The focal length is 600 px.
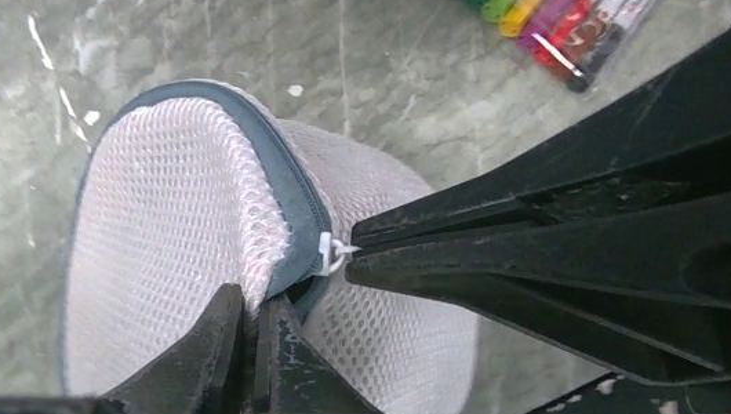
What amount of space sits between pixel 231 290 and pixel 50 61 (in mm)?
242

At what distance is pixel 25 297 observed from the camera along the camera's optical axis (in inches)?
11.80

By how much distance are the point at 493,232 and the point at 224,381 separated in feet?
0.207

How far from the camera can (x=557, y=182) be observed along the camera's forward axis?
0.115 meters

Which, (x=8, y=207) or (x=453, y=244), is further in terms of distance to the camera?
(x=8, y=207)

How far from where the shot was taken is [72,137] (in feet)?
1.003

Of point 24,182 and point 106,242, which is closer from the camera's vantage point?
point 106,242

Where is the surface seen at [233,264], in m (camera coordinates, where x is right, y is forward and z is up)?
(-0.034, 0.148, -0.015)

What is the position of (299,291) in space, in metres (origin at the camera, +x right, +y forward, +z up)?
(-0.016, 0.144, -0.021)

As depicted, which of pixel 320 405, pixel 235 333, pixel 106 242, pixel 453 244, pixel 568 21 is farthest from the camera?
pixel 568 21

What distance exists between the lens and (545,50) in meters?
0.349

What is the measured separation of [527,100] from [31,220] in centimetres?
28.6

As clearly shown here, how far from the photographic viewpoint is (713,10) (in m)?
0.381

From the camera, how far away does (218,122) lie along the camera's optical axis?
0.166 meters

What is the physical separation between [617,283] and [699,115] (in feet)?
0.095

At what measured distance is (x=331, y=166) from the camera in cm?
19.0

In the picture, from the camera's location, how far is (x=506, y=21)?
0.346 metres

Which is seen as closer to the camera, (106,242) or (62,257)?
(106,242)

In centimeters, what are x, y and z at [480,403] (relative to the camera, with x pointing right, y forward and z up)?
(6.5, 35.1, -11.4)

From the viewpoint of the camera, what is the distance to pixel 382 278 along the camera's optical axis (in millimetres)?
141

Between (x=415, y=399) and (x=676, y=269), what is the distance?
0.112 meters

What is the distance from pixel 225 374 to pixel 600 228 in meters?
0.067

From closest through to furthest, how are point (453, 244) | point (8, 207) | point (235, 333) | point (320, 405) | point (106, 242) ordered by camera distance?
point (320, 405)
point (235, 333)
point (453, 244)
point (106, 242)
point (8, 207)
